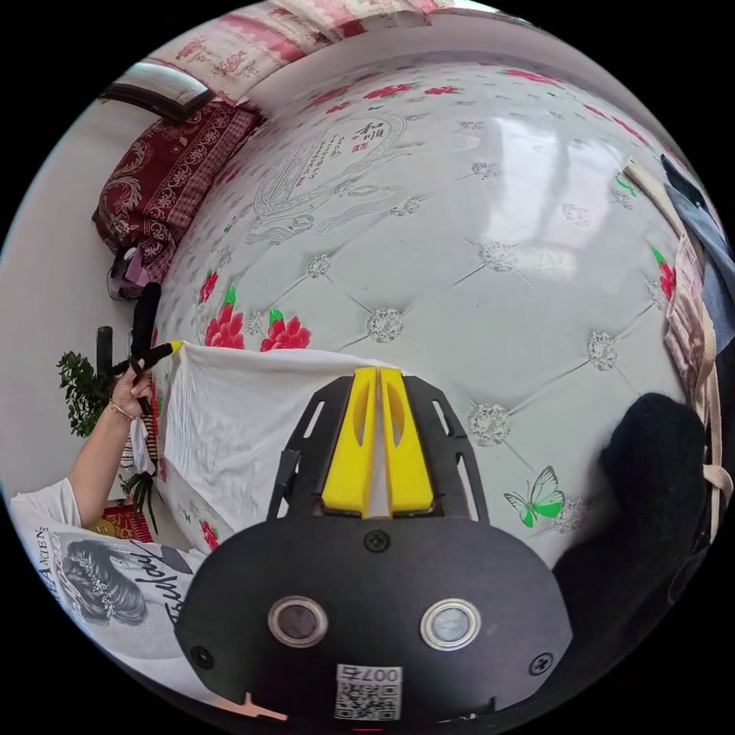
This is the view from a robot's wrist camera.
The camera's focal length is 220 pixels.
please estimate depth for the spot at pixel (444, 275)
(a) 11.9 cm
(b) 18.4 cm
b
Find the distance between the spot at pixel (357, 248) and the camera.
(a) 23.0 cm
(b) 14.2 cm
a
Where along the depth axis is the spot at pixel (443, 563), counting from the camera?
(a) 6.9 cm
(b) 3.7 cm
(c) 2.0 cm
b
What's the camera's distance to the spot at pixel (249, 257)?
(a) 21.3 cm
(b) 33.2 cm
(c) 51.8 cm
b
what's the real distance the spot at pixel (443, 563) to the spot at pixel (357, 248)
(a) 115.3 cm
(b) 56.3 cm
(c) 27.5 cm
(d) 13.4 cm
c
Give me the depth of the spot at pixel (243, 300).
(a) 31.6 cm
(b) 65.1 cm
a
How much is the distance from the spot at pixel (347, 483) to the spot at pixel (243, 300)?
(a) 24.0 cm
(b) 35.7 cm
b
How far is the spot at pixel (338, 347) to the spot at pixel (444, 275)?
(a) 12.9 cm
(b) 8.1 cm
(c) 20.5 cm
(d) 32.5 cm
a
